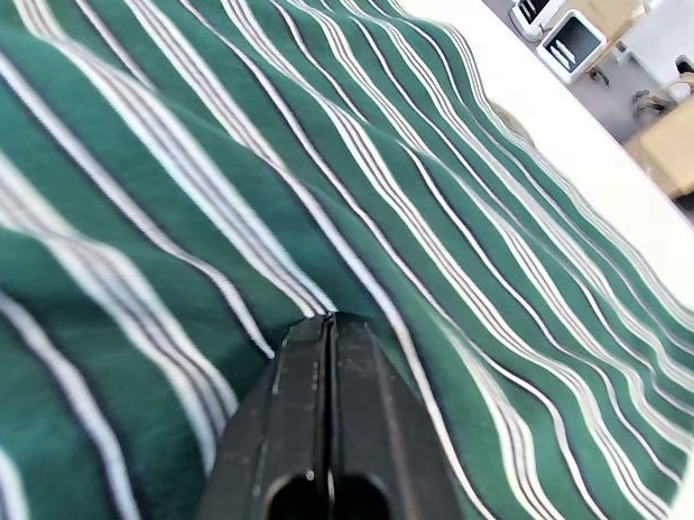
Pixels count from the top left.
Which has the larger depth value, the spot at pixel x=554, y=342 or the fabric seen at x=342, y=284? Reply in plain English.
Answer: Comparing how far the spot at pixel x=554, y=342 and the fabric seen at x=342, y=284 are from the camera, the farther is the spot at pixel x=554, y=342.
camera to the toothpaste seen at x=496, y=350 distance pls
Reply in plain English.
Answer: The camera can't see the toothpaste from here.
